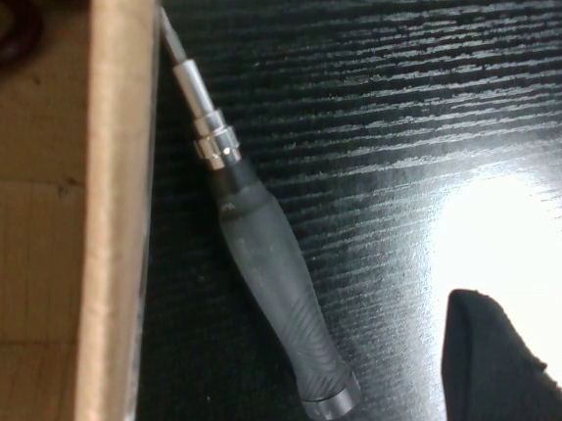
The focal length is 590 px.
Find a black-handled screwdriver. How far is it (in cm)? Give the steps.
Location: (263, 261)
Endpoints: (161, 19), (340, 417)
Size in the image = √((340 − 161)² + (417 − 19)²) = 436 px
Physical size ≈ 14.4 cm
Distance = focal length × physical size / size in the image = 590 × 14.4 / 436 = 19.5 cm
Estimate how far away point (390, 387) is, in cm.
23.4
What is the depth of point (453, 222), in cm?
23.0
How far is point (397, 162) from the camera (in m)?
0.219
